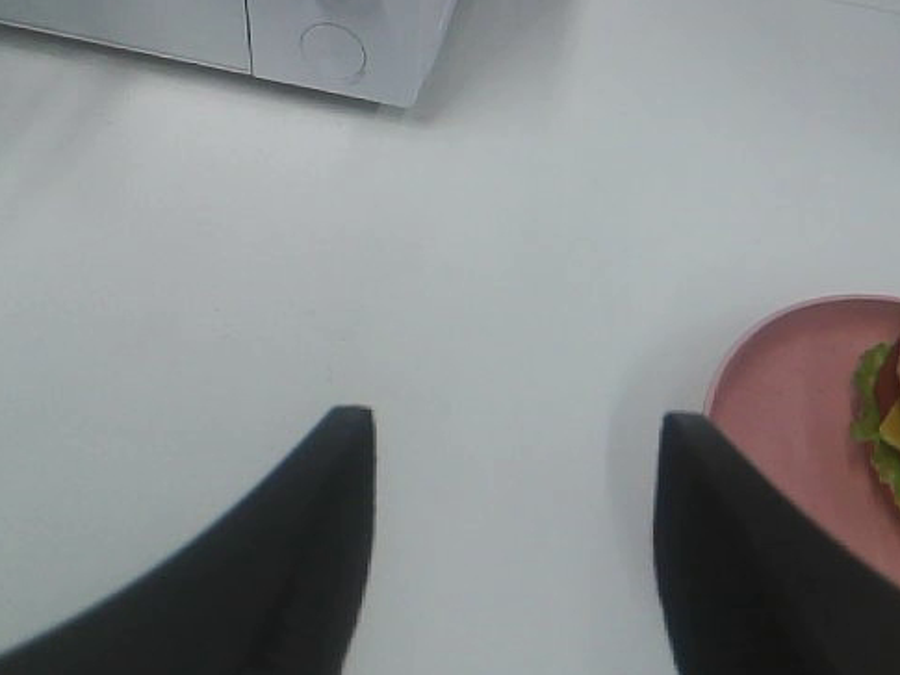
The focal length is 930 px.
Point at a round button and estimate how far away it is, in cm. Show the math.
Location: (331, 49)
Endpoints: (303, 52), (364, 52)
Size in pixels = 364 - 303 = 61 px
Actual size ≈ 3.3 cm
Depth = focal length · actual size / size in pixels = 930 · 3.3 / 61 = 50.3 cm
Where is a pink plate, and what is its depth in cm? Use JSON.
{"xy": [780, 397], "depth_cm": 42.6}
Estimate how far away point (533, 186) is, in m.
0.507
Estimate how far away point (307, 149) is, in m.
0.511
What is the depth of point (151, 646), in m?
0.072
